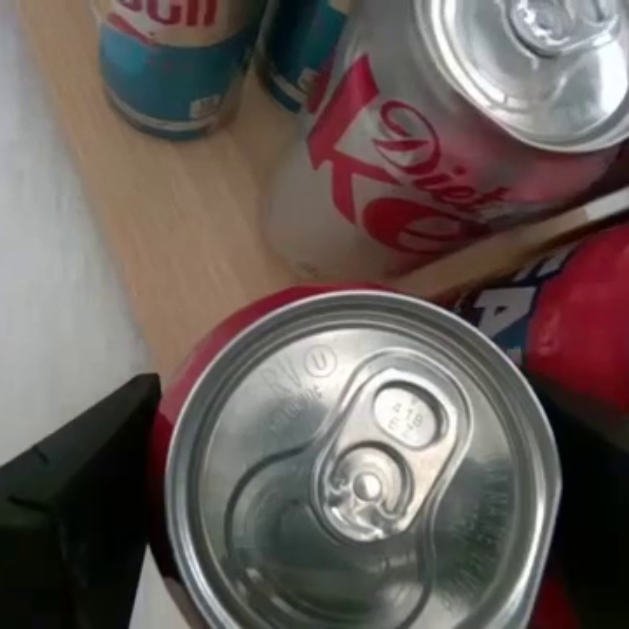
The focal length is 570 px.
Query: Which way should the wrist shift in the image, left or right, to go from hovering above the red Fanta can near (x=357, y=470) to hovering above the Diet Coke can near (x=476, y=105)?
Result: right
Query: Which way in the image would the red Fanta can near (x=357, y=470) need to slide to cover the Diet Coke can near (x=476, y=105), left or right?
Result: right
